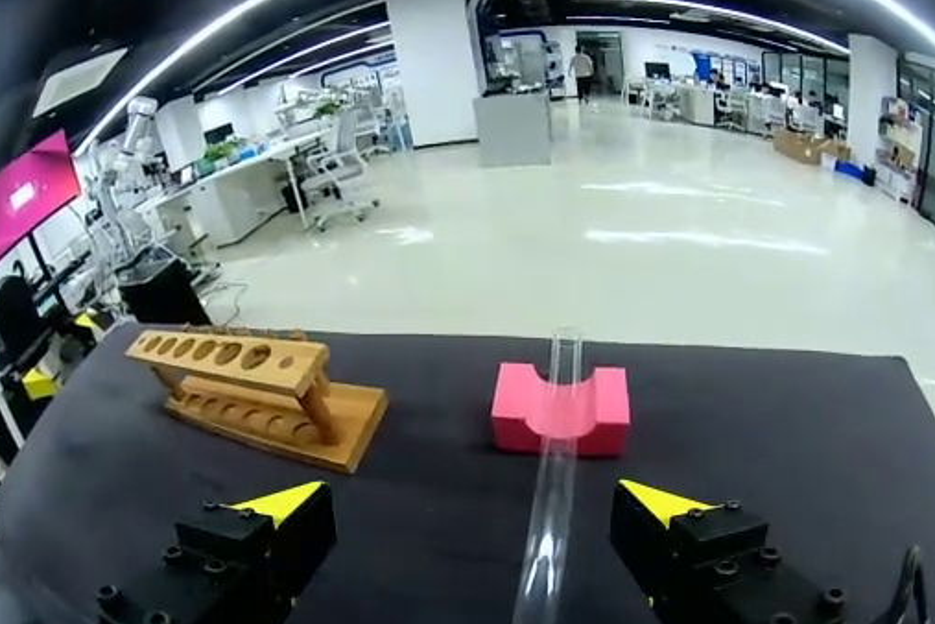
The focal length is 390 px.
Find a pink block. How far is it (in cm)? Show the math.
Location: (530, 414)
Opposite edges: (493, 407), (627, 412)
Size in the image = sqrt((627 - 493)^2 + (412 - 407)^2) = 134 px
Actual size ≈ 7.7 cm
Depth = focal length * actual size / size in the image = 390 * 7.7 / 134 = 22.4 cm
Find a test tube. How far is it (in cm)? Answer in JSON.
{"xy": [546, 549], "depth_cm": 18.4}
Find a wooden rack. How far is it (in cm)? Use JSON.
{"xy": [255, 386], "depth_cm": 19.6}
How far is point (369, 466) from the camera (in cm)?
24.1
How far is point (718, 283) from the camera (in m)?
1.746
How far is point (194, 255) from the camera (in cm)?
289.5
